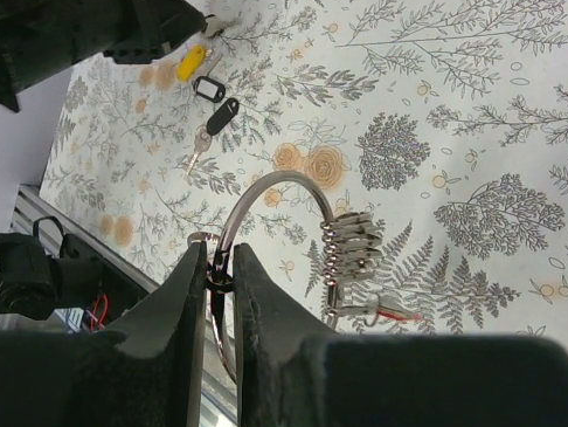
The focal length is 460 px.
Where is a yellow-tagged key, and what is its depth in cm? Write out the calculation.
Location: (192, 61)
Opposite edges: (179, 78), (203, 47)
Apparent size = √((203 − 179)² + (78 − 47)²) = 39 px
Actual size ≈ 4.6 cm
Depth = focal length × actual size / apparent size = 460 × 4.6 / 39 = 54.3 cm
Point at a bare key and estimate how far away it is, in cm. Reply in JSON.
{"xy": [202, 142], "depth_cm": 50.1}
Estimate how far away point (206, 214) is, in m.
0.483
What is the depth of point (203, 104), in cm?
50.8
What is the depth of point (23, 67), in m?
0.297
